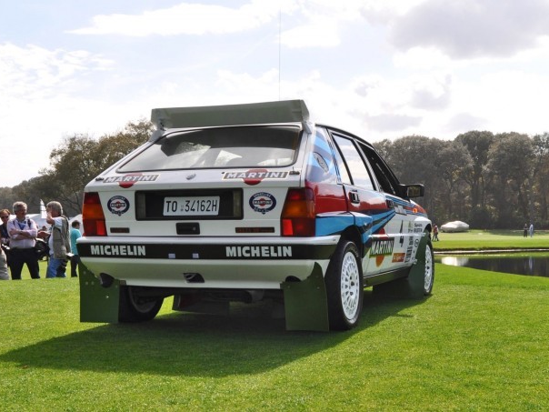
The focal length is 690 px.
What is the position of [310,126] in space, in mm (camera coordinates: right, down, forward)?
(319, -703, 6174)

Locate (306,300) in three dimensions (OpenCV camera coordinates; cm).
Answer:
(26, 76, 561)

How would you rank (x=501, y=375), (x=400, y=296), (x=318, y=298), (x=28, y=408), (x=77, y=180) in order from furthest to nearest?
(x=77, y=180) > (x=400, y=296) > (x=318, y=298) > (x=501, y=375) > (x=28, y=408)

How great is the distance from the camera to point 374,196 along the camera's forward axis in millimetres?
7226

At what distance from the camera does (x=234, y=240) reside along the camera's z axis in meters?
5.40

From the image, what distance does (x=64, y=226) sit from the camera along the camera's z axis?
14.8m

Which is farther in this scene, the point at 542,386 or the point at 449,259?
the point at 449,259

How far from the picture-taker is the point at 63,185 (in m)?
62.7

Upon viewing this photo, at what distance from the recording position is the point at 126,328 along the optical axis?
6.37 m

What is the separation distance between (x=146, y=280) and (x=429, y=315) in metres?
3.03

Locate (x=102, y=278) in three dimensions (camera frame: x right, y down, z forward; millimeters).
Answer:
(-1511, 638, 6061)

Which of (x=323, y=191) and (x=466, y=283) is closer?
(x=323, y=191)

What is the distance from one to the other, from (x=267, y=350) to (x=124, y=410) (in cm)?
190

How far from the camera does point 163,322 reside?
6873 millimetres

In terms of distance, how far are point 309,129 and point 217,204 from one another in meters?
1.19

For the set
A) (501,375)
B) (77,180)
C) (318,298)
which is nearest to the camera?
(501,375)

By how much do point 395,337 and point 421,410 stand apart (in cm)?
221

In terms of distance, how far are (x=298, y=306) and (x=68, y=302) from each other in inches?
147

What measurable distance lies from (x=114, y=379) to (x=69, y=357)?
873 mm

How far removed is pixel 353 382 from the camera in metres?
4.15

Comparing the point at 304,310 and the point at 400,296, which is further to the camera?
the point at 400,296

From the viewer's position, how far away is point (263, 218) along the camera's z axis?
539 cm

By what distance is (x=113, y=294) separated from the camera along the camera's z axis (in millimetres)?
6253
